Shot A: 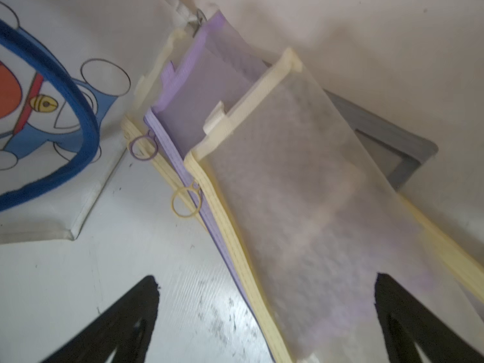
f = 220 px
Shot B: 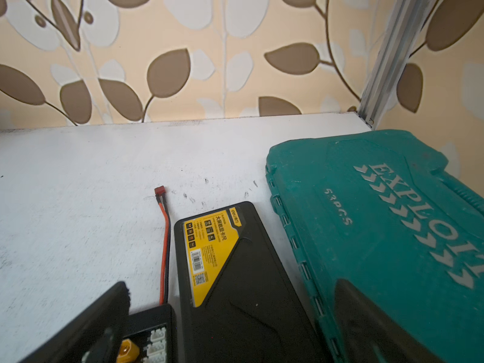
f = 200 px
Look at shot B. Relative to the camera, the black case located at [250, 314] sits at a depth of 14.8 cm.
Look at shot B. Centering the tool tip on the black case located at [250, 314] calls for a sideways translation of 1.6 cm to the right.
